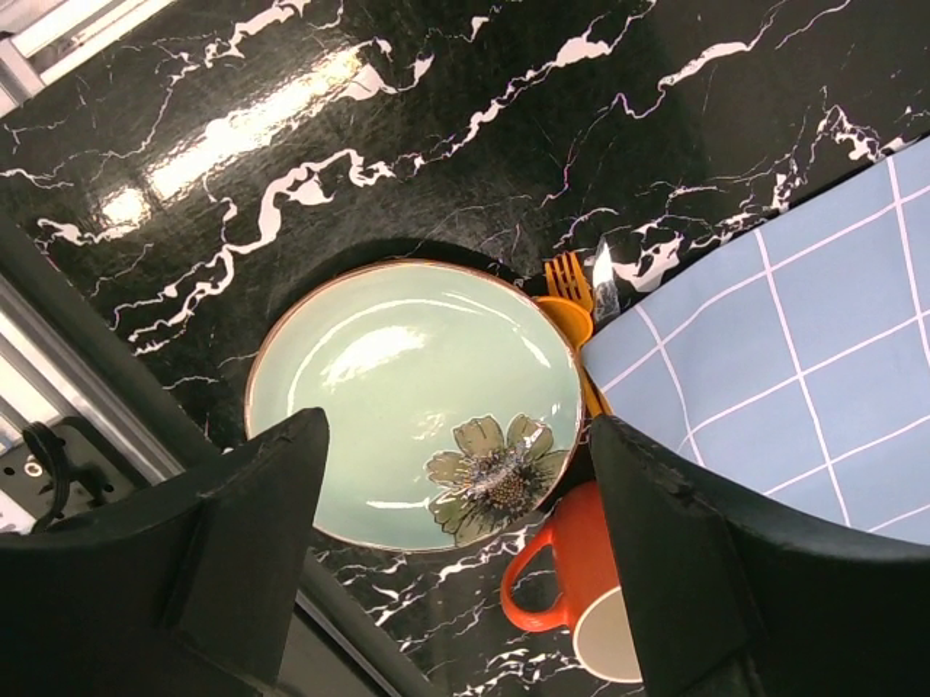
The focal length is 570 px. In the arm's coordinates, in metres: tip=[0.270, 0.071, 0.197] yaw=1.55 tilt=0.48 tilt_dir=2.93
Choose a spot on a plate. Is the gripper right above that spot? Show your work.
Plate: at (443, 381)
Where the gripper would land: (432, 269)
Error right in the picture ≈ 0.008 m
Error up in the picture ≈ -0.075 m
Picture right, in the arm's axes = (cos(yaw), sin(yaw)) = (cos(1.55), sin(1.55)) = (0.021, 1.000)
Picture up, in the arm's axes = (-sin(yaw), cos(yaw)) = (-1.000, 0.021)
Move = error right * picture right + error up * picture up = 0.008 * (0.021, 1.000) + (-0.075) * (-1.000, 0.021) = (0.075, 0.006) m
Goal = tip + move = (0.270, 0.071) + (0.075, 0.006) = (0.345, 0.077) m
Distance to move = sqrt(0.075^2 + 0.006^2) = 0.075 m
Lined up (within 0.02 m)? 0.075 >= 0.02, so no
